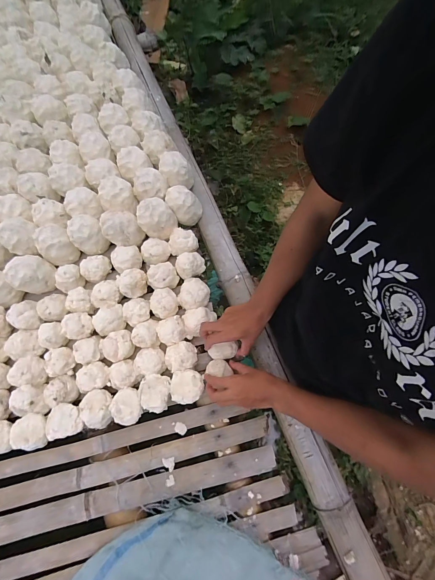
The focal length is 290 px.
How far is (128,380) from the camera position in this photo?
64.5 cm

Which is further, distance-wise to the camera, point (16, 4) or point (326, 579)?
point (16, 4)

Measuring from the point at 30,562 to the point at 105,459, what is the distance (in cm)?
22.5

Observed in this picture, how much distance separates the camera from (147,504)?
1.997 feet

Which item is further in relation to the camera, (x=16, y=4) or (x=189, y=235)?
(x=16, y=4)

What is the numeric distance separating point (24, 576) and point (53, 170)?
87.9 centimetres

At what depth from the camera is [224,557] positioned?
1.881 feet

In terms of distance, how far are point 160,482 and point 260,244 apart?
1086mm

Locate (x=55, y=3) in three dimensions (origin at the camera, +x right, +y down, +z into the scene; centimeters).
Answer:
(-51.6, -91.4, 92.1)

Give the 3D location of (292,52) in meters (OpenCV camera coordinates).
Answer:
(0.408, -1.298, 1.576)

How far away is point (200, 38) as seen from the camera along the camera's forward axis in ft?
5.09

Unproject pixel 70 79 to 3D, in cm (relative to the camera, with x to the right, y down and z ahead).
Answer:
(-42.7, -61.4, 84.1)

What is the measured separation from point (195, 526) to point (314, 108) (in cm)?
176.1

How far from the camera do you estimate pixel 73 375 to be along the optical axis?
672 millimetres

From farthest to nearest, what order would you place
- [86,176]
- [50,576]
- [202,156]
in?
[202,156] → [86,176] → [50,576]

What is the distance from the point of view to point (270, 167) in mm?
1479

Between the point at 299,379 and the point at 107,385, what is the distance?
0.42 m

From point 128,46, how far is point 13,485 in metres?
1.26

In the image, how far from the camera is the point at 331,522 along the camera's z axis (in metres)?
0.57

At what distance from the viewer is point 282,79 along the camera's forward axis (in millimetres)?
1531

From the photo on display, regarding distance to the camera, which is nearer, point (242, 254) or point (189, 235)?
point (189, 235)

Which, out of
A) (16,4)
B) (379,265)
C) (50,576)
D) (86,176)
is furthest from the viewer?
(16,4)

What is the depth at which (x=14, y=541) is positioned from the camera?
1.942 ft
